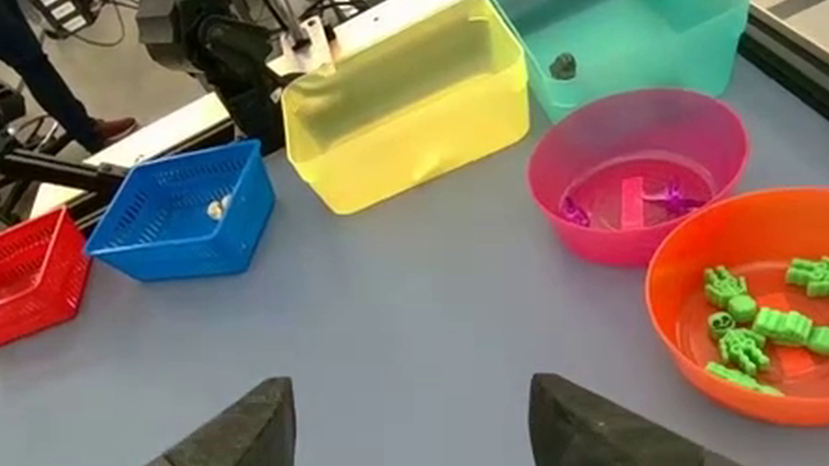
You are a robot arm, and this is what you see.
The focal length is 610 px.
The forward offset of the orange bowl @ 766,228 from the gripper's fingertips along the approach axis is 21 cm.
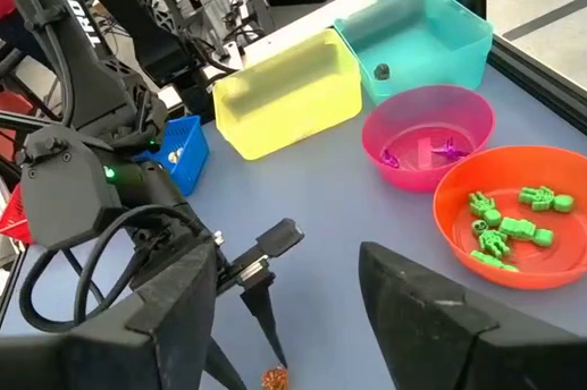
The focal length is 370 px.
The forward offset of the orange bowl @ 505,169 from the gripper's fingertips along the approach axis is 20 cm.
